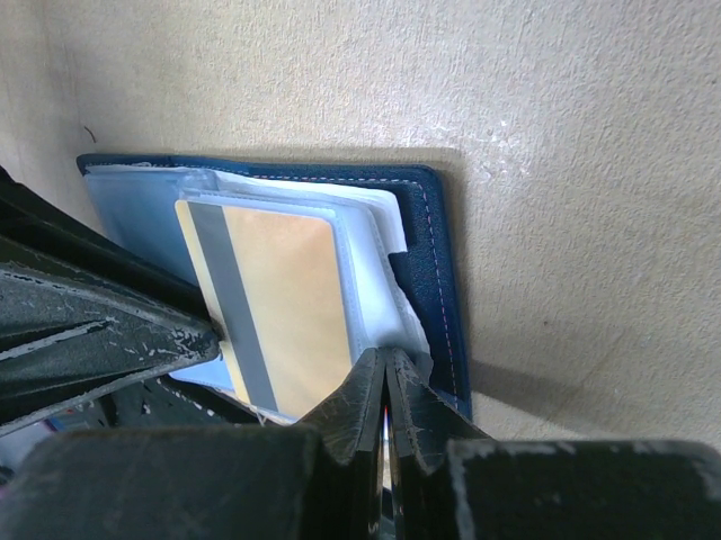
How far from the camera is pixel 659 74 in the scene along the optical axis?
0.08 m

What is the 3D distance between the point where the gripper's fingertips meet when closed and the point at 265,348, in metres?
0.05

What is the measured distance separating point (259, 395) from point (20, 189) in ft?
0.35

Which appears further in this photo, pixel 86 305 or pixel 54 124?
pixel 54 124

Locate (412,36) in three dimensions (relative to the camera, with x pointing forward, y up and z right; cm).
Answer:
(10.4, 5.0, 1.1)

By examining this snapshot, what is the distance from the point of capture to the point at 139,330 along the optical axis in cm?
15.9

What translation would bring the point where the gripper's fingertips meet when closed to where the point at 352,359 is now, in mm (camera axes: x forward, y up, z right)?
(8, 0, -11)

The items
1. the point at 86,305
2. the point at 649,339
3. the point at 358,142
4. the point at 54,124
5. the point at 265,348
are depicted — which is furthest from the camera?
the point at 54,124

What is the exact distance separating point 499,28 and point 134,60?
0.12 metres

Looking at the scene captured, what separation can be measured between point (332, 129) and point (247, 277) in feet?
0.19

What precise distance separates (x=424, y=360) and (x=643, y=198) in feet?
0.24

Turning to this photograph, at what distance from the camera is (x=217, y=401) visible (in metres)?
0.25

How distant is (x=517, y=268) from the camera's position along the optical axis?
0.379 ft

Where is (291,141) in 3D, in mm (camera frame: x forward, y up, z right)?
(137, 36, -19)

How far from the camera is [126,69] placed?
0.16 m

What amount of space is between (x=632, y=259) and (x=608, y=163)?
2.1cm

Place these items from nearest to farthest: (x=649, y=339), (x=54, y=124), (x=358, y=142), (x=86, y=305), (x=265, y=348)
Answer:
(x=649, y=339)
(x=358, y=142)
(x=86, y=305)
(x=265, y=348)
(x=54, y=124)

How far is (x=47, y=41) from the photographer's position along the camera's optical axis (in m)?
0.18

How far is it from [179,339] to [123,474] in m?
0.14

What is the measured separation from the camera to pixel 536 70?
0.09 metres

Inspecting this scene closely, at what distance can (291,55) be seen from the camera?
0.407ft

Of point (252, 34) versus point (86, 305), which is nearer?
point (252, 34)

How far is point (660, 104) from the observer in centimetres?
8.4

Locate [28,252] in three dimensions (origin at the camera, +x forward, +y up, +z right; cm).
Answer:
(14.4, 0.5, -9.4)

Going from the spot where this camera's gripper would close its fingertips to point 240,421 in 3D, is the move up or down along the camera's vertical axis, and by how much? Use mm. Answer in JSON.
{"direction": "down", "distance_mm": 45}

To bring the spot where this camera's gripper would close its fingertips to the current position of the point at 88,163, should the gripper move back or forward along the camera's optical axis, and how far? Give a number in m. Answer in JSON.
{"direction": "forward", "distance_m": 0.050}
